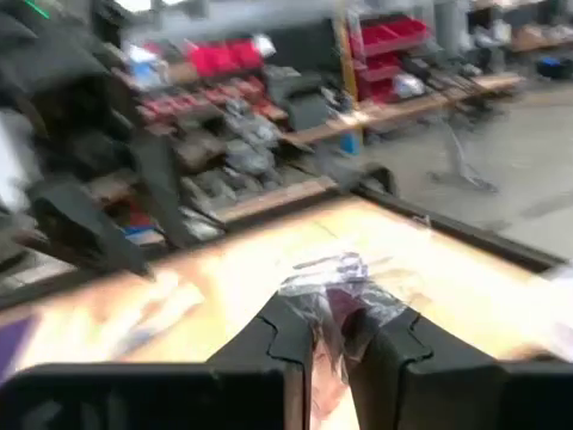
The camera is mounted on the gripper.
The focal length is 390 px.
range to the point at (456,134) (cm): 297.4
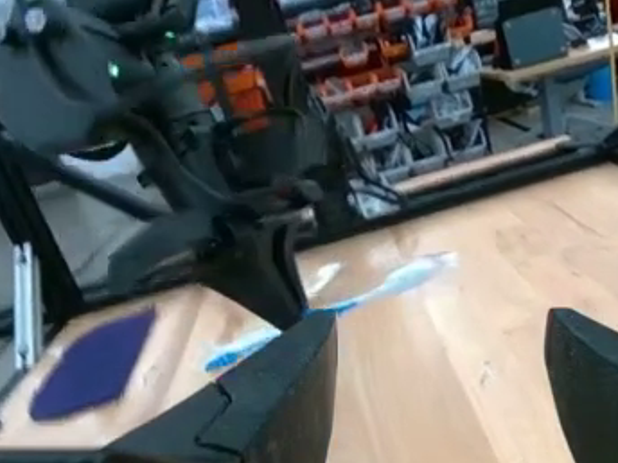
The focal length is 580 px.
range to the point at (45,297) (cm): 75.2
